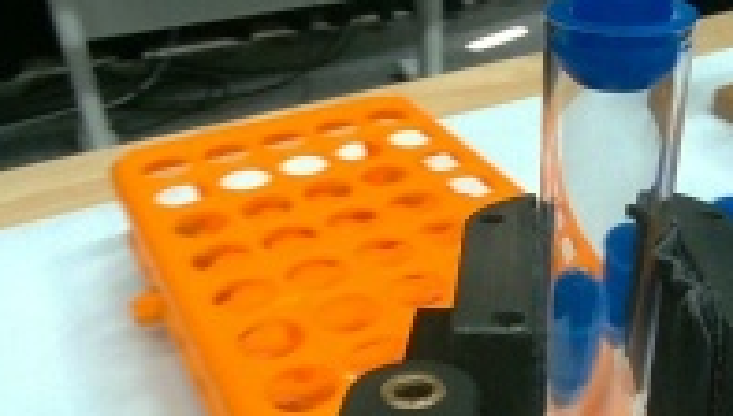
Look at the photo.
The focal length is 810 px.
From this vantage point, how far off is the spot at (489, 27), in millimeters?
approximately 2345 mm
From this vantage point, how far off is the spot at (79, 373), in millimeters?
approximately 298 mm
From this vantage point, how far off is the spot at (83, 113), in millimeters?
approximately 1702 mm
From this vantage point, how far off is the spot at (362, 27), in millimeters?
approximately 2350 mm
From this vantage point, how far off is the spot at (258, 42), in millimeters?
approximately 2278 mm
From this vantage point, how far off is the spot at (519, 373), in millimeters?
approximately 74 mm
